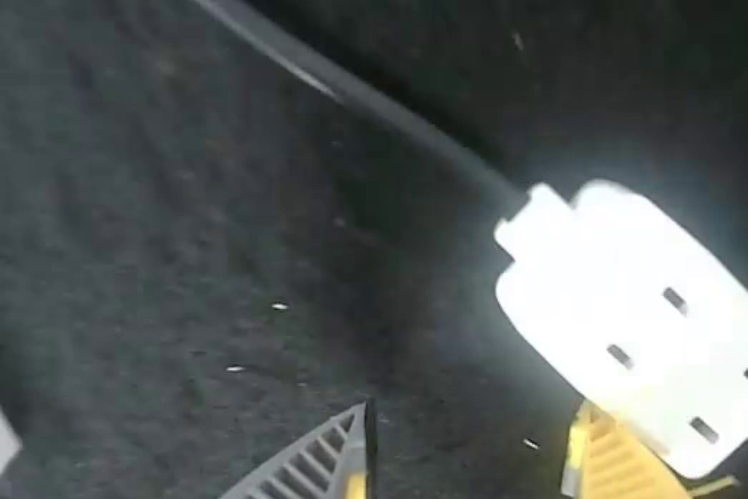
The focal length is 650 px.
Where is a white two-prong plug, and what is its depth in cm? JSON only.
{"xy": [621, 299], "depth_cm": 11.3}
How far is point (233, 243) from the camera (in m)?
0.119
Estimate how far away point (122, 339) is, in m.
0.128
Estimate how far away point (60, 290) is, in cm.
12.3
